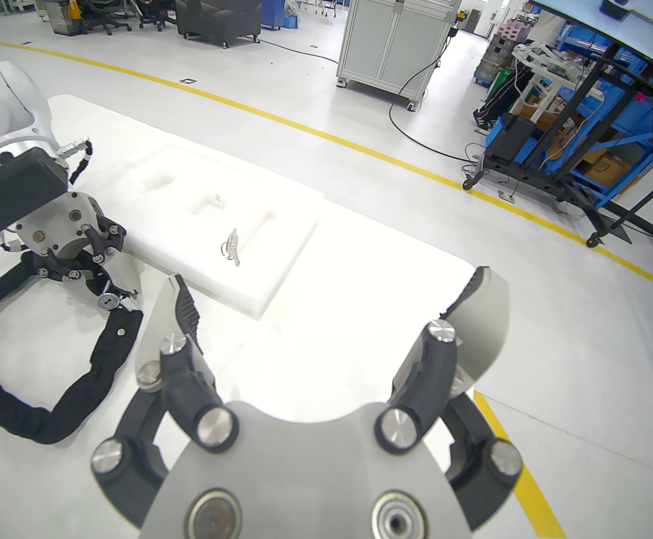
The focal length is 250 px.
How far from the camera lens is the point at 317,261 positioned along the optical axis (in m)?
0.35

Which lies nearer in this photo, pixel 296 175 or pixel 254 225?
pixel 254 225

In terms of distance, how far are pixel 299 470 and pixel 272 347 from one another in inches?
9.23

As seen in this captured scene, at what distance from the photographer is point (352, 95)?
2.57 metres

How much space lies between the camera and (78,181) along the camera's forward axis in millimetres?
377

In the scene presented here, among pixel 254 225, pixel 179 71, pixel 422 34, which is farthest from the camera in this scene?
pixel 179 71

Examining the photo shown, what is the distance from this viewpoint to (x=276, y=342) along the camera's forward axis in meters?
0.28

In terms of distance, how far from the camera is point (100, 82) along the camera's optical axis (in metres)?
2.00

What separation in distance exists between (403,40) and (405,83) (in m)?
0.37

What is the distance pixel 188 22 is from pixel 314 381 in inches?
174.52

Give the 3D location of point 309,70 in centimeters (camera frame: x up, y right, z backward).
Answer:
(233.5, -5.4, -287.2)

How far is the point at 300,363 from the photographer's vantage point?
270 millimetres

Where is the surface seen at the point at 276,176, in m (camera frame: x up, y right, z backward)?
(0.138, -0.061, -0.392)

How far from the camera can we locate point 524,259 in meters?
1.36

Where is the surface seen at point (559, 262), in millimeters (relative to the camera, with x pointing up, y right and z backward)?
(1, 1531, -1403)

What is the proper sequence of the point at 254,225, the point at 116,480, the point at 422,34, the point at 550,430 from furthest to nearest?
the point at 422,34
the point at 550,430
the point at 254,225
the point at 116,480

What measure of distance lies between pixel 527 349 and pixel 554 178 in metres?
1.61

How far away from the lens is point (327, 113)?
2.18 meters

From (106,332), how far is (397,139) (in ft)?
7.69

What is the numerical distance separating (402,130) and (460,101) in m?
1.79

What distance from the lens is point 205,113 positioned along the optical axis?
1873 millimetres

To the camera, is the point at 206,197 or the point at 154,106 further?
the point at 154,106

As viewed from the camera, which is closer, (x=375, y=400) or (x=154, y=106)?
(x=375, y=400)
